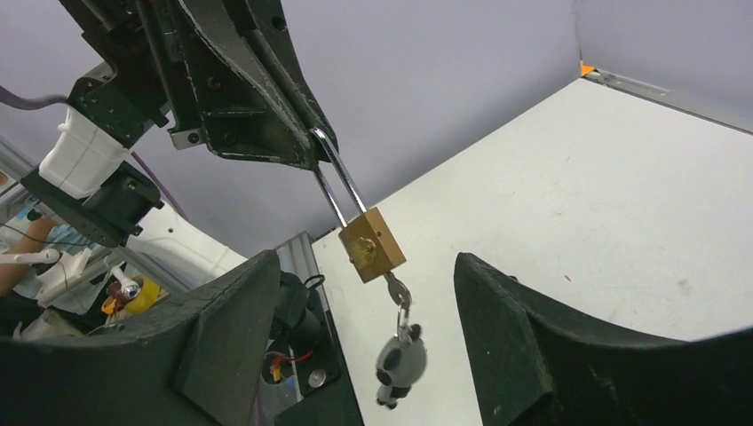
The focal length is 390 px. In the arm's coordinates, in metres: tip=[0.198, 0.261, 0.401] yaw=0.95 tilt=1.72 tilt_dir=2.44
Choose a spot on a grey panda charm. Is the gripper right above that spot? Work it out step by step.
Grey panda charm: at (400, 361)
Going straight down, the gripper lands at: (380, 279)
Error right in the picture ≈ -0.012 m, ignoring height (the point only appears right of the landing spot because of the viewpoint)
Error up in the picture ≈ -0.009 m
Picture right, in the arm's axes = (cos(yaw), sin(yaw)) = (cos(0.95), sin(0.95)) = (0.582, 0.813)
Picture up, in the arm's axes = (-sin(yaw), cos(yaw)) = (-0.813, 0.582)
Move = error right · picture right + error up · picture up = -0.012 · (0.582, 0.813) + (-0.009) · (-0.813, 0.582) = (0.000, -0.015) m
Goal = tip + move = (0.198, 0.261) + (0.000, -0.015) = (0.198, 0.246) m
Length of the move = √(0.000² + (-0.015)²) = 0.015 m
Lined up (within 0.02 m)? 0.015 < 0.02, so yes
